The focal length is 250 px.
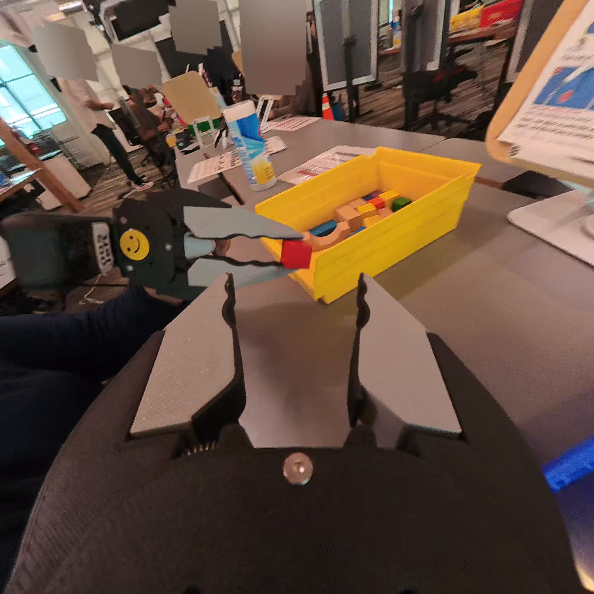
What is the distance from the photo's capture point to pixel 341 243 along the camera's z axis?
304 mm

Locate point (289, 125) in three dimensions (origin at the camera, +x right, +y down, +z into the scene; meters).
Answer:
(-0.042, -0.917, 1.330)

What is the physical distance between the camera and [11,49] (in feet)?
14.408

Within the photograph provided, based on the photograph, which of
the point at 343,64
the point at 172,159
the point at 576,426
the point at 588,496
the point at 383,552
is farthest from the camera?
the point at 172,159

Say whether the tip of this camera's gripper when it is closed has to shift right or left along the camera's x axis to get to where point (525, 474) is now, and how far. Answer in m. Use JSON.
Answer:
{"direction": "right", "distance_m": 0.048}

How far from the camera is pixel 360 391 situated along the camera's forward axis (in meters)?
0.071

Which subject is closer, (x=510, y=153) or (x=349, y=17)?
(x=510, y=153)

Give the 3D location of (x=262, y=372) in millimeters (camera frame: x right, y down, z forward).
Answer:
(-45, 98, 325)

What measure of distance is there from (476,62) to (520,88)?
161.04 inches

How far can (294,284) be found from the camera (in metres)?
0.428

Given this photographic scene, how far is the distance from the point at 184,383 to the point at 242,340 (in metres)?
0.307

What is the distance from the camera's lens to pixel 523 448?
57mm

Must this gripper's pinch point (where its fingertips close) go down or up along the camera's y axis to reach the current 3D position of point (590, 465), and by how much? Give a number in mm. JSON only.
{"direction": "down", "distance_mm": 111}

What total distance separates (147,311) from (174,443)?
34.5 centimetres

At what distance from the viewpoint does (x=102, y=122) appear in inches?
145.64

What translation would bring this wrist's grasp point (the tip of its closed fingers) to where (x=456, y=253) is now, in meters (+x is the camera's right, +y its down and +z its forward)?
(0.247, -0.052, 0.232)

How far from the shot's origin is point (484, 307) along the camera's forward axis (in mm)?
310

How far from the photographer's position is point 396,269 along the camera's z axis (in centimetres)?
39.3

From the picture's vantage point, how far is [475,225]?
1.377 feet

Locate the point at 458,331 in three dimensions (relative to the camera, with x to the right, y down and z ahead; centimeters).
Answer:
(19.2, 4.2, 29.7)

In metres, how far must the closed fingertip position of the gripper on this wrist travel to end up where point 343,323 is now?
0.211

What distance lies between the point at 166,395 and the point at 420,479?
0.206 ft

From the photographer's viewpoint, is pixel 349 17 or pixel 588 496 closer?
pixel 588 496

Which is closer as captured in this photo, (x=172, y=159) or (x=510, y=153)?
(x=510, y=153)

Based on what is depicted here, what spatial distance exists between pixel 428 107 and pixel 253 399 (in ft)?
14.633

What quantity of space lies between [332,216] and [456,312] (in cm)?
30.9

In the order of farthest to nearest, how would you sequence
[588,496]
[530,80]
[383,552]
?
[530,80] → [588,496] → [383,552]
